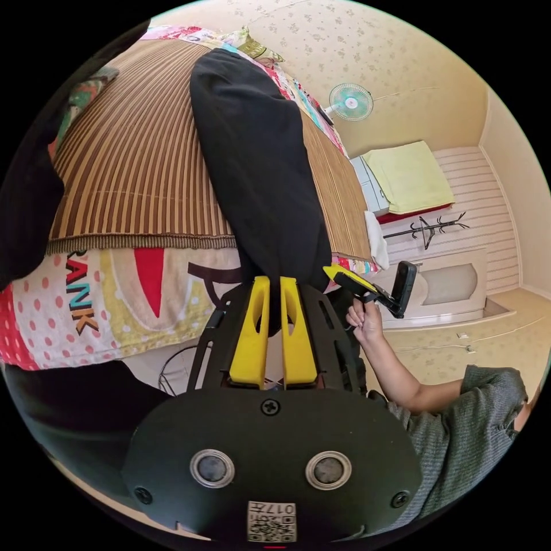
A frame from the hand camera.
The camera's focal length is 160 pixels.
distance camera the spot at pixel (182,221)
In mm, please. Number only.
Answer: 167
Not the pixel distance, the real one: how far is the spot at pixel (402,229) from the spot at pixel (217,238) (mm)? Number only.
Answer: 2956
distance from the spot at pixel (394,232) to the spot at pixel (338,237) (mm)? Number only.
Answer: 2482
